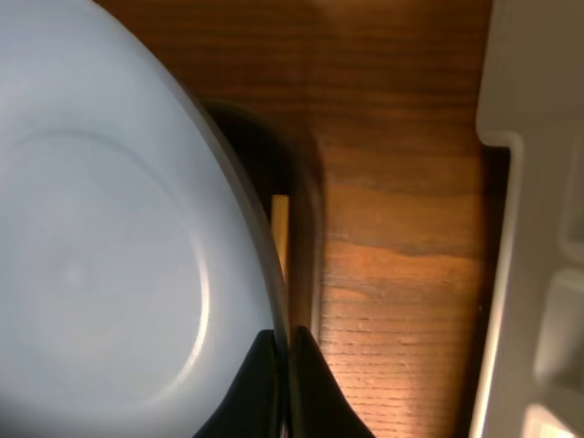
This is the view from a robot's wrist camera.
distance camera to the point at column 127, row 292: 13.7 cm
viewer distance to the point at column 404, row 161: 16.6 cm
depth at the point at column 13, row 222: 13.6 cm
